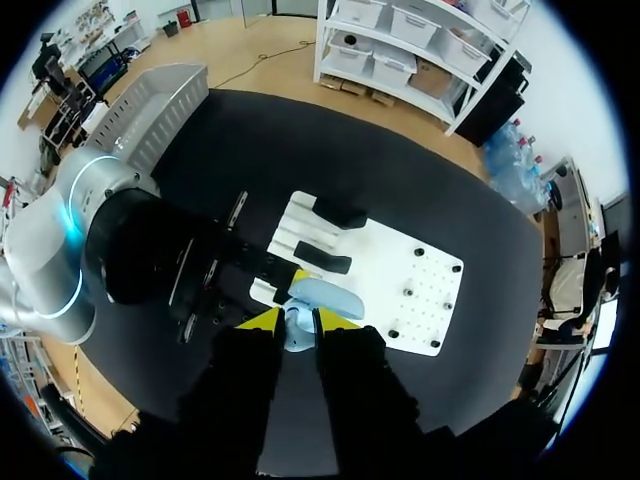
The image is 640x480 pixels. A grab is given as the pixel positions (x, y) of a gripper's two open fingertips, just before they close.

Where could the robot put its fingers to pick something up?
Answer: [[314, 275], [326, 244]]

